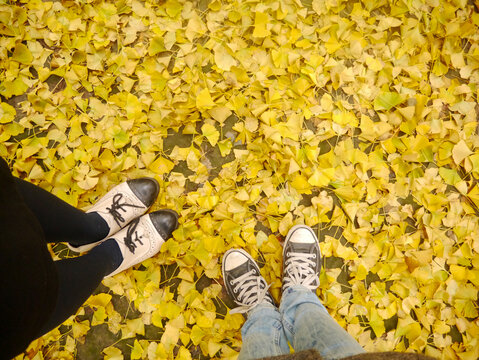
| the black and white saddle shoe at (x=123, y=206) tip-to-tip length | 25.9 cm |
| the black and white saddle shoe at (x=123, y=206) width, estimated | 8.6 cm |
| the white canvas sneaker at (x=301, y=258) measured width | 8.6 cm |
| the shoe's white laces at (x=249, y=291) z distance from camera | 85.8 cm |
| depth reading for the white canvas sneaker at (x=301, y=258) | 86.1 cm |
